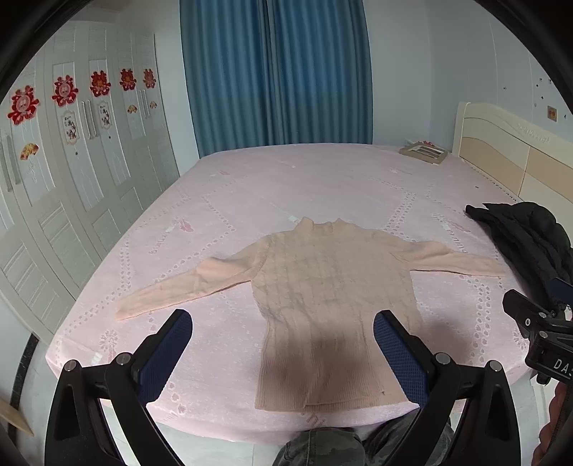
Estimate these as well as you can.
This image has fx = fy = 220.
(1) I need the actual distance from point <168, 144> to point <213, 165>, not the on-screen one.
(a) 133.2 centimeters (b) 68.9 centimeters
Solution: a
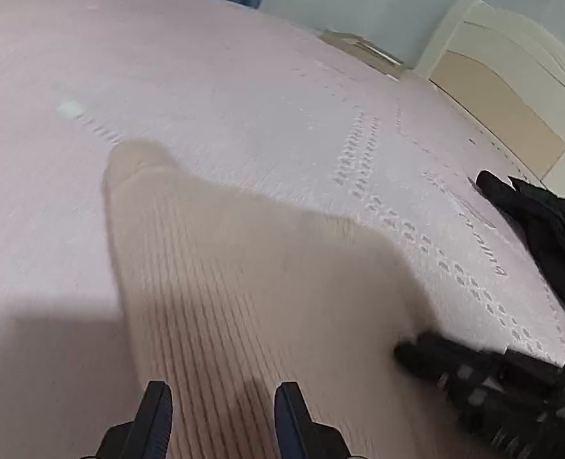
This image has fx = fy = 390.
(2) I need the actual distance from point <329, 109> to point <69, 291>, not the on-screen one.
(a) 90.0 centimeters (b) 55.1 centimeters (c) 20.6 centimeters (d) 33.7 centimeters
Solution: b
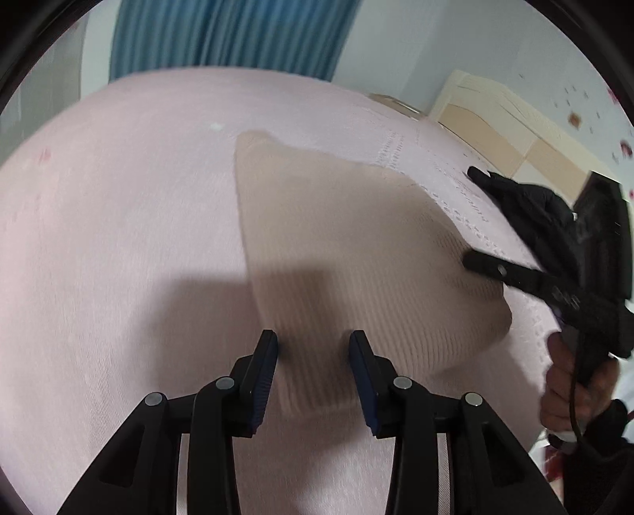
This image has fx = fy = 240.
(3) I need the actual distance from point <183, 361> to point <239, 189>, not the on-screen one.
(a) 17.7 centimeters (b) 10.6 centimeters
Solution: a
